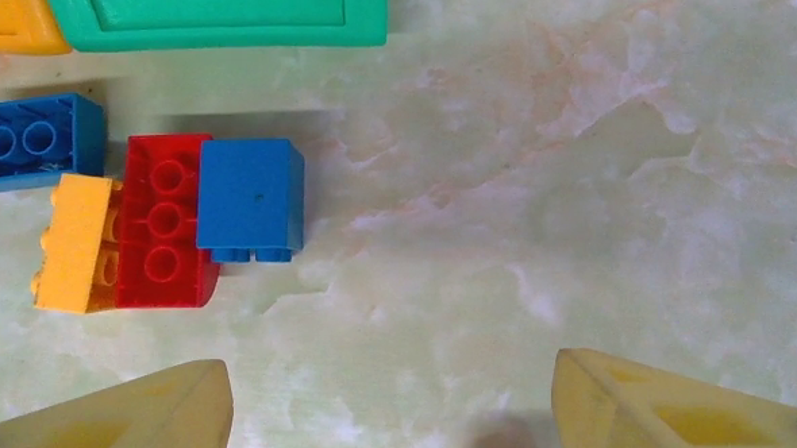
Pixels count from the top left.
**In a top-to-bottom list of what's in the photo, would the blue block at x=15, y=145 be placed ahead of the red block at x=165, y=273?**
Yes.

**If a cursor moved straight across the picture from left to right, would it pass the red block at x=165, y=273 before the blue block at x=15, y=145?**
No.

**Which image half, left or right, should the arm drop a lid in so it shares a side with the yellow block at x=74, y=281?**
Left.

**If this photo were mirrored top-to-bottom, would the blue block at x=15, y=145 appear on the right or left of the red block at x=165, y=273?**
Left.

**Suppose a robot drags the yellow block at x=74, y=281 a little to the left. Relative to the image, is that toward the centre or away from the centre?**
Away from the centre.

